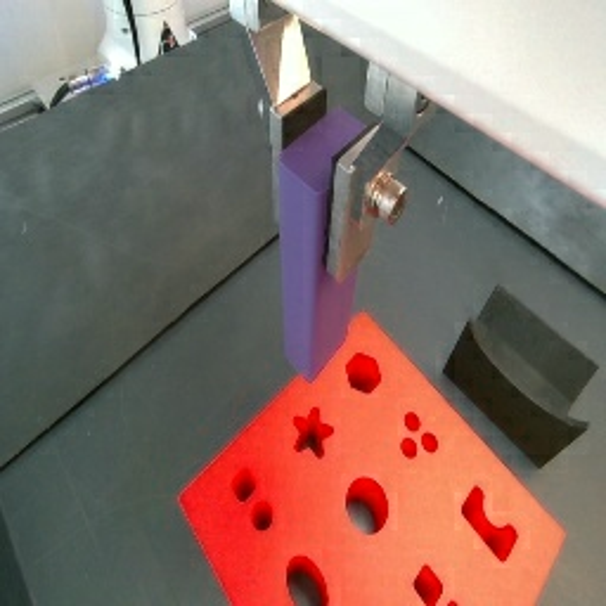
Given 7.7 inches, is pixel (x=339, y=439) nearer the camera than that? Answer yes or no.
No.
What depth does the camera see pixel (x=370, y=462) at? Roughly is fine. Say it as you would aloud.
Thirteen inches.
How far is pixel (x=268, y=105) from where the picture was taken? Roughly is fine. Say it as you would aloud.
Five inches.
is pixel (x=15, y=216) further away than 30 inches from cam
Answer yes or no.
No.
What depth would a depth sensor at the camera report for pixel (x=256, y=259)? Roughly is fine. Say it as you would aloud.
Twenty inches.
